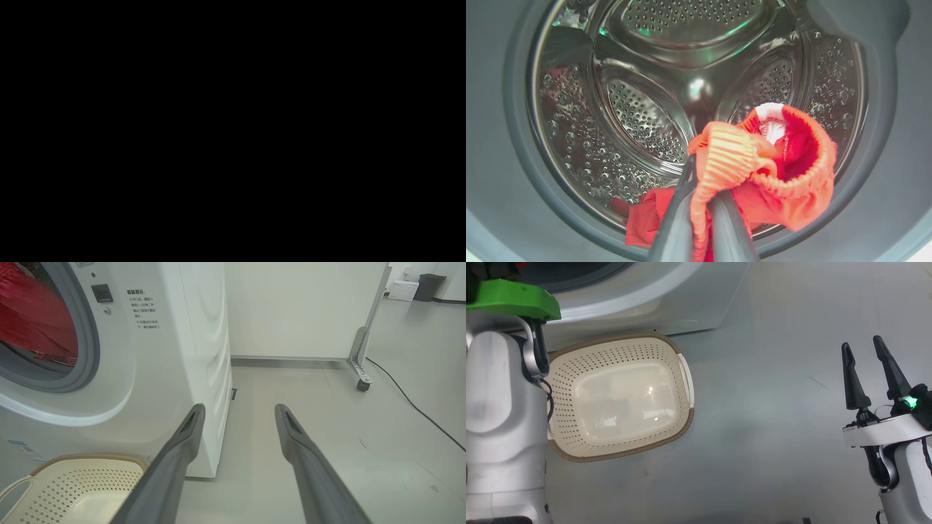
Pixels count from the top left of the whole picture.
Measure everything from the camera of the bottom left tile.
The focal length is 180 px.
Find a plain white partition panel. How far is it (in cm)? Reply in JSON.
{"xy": [299, 309], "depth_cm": 71.7}
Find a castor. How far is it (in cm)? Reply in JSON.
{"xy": [361, 384], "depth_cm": 73.6}
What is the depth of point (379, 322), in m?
1.396
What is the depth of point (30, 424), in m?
0.371
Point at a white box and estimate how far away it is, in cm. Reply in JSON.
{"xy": [400, 290], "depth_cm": 199.4}
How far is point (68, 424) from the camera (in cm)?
36.1
